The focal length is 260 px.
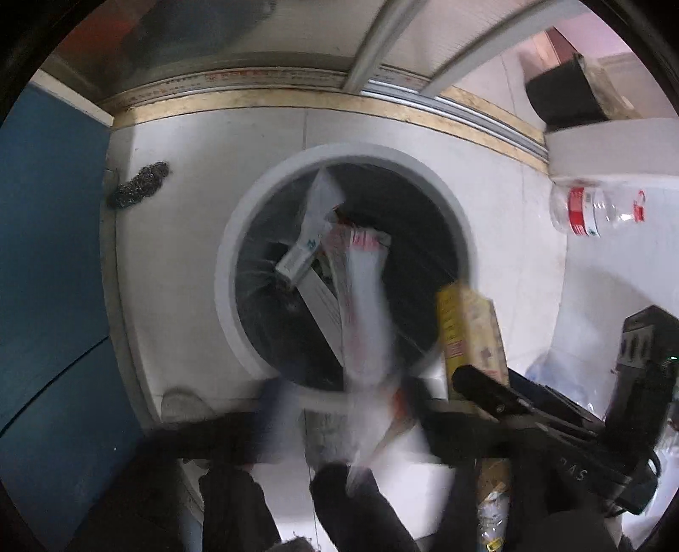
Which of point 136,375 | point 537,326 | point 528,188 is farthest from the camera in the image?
point 537,326

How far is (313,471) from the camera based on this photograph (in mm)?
593

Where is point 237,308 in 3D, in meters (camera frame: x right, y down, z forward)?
(-0.098, 0.019, 0.232)

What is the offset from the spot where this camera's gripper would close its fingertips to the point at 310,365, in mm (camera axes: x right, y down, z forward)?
(-34, 51, 151)

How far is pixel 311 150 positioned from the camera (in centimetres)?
20.0

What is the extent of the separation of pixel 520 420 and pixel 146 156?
25.43 inches

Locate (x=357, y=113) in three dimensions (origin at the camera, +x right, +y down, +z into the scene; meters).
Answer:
(0.033, -0.358, 0.447)

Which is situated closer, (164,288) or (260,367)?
(260,367)

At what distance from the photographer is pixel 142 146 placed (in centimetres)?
35.9

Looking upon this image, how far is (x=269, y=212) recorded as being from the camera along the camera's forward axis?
0.248 metres

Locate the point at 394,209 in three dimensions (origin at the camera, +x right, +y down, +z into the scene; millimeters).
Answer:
(63, -95, 300)

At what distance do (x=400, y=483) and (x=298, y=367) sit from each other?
774 mm

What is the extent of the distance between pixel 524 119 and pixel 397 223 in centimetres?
70.4

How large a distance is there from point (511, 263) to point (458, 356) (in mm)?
612

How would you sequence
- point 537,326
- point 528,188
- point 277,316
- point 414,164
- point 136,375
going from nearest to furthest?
point 414,164 < point 277,316 < point 136,375 < point 528,188 < point 537,326

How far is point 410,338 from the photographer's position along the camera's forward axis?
0.294 metres

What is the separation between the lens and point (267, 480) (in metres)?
0.572

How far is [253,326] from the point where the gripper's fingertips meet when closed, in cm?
15.2

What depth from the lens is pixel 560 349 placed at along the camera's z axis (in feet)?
2.251

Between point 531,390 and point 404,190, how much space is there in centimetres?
22.1

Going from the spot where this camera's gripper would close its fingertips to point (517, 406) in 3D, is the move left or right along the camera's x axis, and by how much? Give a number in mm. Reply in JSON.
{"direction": "right", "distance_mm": 87}

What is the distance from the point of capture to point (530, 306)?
26.08 inches

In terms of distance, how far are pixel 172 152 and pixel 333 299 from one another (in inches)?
17.02

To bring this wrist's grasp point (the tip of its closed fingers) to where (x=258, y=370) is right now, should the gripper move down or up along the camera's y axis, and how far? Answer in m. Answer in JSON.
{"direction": "down", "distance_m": 0.040}

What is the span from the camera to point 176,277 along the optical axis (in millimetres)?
435

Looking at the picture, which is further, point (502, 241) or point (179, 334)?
point (502, 241)

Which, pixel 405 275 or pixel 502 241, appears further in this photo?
pixel 502 241
